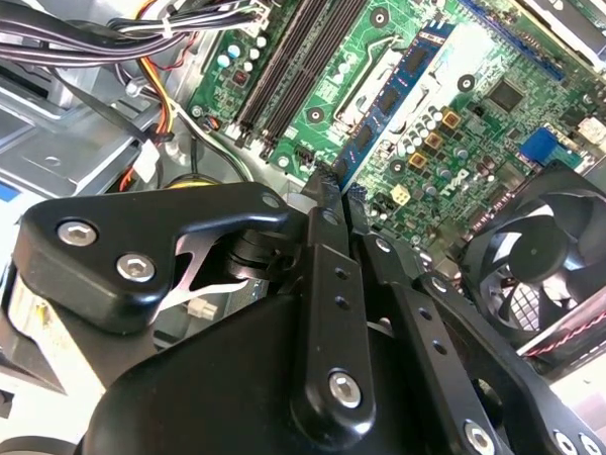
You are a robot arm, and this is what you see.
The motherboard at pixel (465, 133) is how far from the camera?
~0.291 meters
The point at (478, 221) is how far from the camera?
~0.325 meters
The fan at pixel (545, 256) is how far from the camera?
~0.221 meters
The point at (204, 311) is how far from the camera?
~0.293 meters
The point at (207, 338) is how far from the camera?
~0.070 meters
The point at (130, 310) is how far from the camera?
~0.069 meters
